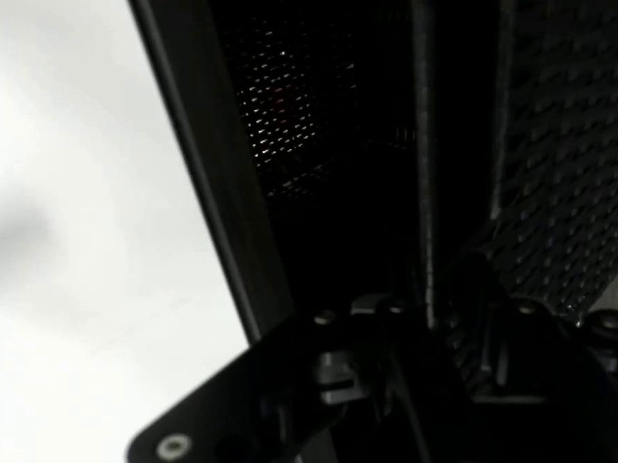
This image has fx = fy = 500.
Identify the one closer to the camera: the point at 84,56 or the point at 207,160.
The point at 84,56
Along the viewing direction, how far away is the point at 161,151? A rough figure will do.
13 cm
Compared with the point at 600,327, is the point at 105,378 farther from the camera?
Yes
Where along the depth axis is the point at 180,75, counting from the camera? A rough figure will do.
13 cm
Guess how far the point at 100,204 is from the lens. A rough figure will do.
12 cm
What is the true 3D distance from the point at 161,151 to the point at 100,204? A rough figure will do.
2 cm
